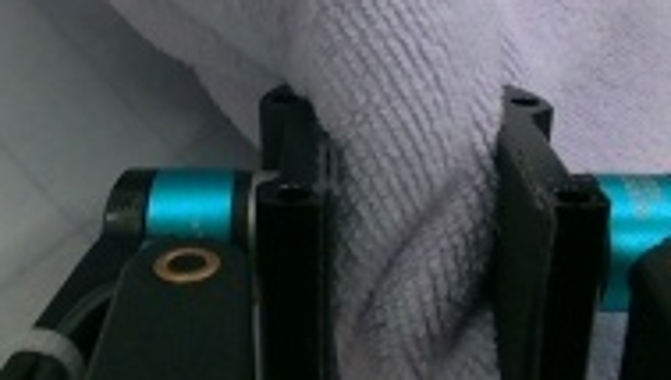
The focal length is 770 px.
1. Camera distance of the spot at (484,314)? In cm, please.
8.8 centimeters.
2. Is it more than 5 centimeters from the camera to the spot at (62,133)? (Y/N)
Y
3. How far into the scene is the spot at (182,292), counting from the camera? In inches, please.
It's 2.5 inches away.
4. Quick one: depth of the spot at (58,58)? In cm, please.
It's 11.7 centimeters away.
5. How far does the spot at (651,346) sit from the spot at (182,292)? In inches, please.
1.6 inches
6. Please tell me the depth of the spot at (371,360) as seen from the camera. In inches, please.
Roughly 3.4 inches.
